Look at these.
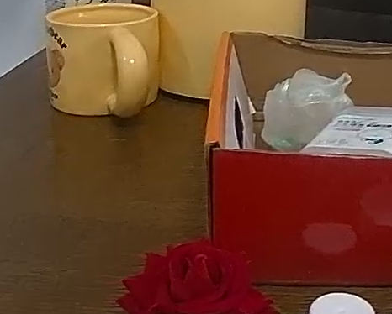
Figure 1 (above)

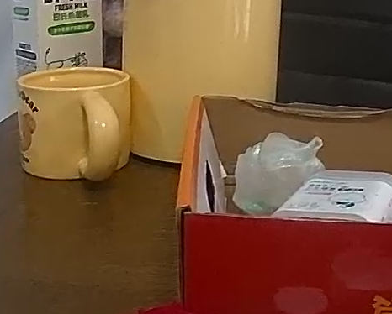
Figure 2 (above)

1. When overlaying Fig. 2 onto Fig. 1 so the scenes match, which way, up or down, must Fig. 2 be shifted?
up
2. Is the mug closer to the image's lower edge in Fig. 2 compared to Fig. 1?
yes
